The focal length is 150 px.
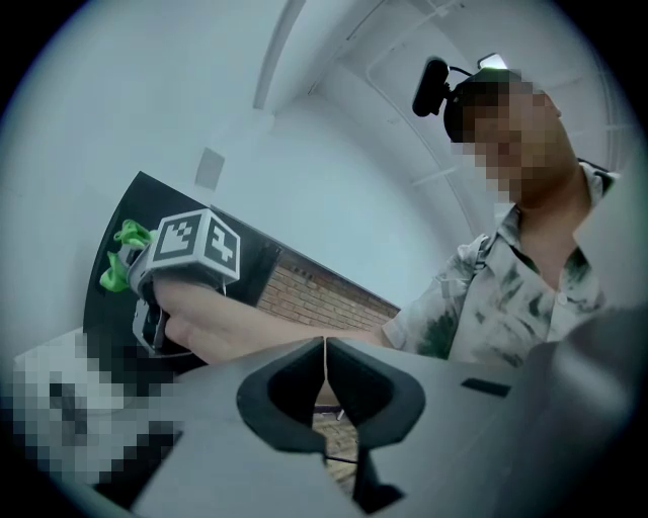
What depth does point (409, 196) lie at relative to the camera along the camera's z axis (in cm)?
180.4

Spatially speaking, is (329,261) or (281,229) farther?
(329,261)

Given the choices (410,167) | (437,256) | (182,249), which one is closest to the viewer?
(182,249)

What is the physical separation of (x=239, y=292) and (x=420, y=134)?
2.19 meters

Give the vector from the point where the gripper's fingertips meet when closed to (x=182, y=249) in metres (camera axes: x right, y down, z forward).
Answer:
(-0.142, -0.064, 0.005)

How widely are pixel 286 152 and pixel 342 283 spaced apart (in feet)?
4.07

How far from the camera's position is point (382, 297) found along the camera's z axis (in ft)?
4.91

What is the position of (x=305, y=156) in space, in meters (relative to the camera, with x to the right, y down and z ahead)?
(-0.156, -0.872, 1.131)

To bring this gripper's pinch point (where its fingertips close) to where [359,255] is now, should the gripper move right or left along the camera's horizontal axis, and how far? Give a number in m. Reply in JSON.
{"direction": "right", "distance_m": 0.314}

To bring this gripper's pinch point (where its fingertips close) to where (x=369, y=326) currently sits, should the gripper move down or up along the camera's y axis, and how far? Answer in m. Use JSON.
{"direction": "down", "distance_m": 0.670}

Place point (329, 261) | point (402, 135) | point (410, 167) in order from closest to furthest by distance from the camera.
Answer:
point (329, 261)
point (402, 135)
point (410, 167)

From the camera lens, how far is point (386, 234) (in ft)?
5.04

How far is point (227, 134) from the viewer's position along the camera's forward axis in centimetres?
67.3

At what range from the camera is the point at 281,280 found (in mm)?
1155

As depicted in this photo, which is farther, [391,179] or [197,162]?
[391,179]

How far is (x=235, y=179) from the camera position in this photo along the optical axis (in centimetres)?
87.9

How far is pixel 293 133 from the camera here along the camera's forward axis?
1083 mm

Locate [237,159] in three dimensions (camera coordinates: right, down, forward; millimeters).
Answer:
(-588, -689, 849)

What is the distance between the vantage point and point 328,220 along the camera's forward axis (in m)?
1.21

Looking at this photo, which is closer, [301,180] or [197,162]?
[197,162]

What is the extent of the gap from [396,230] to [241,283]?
171.8 centimetres

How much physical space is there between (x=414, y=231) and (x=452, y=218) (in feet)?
3.28

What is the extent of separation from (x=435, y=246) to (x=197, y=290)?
2745mm

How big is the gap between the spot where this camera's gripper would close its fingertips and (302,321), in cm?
120.9

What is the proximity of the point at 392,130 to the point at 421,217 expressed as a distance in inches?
47.64

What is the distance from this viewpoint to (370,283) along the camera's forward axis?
4.609 feet

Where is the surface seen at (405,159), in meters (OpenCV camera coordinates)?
(1.063, -1.322, 1.648)
